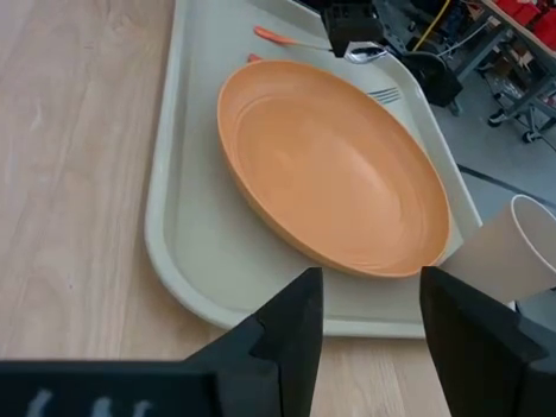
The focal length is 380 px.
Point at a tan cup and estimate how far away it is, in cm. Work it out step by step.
Position in the image: (517, 259)
Endpoints: (483, 226), (541, 290)
Size in the image = sqrt((541 - 483)^2 + (290 - 226)^2) = 86 px
Actual size: about 6.4 cm
Depth = focal length * actual size / size in the image = 380 * 6.4 / 86 = 28.3 cm
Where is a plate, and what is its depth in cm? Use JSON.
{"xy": [335, 174], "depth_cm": 36.2}
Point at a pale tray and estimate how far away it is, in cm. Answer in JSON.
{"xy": [225, 263], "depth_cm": 24.9}
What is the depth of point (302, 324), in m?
0.072
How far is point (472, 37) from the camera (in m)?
2.900
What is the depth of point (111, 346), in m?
0.190
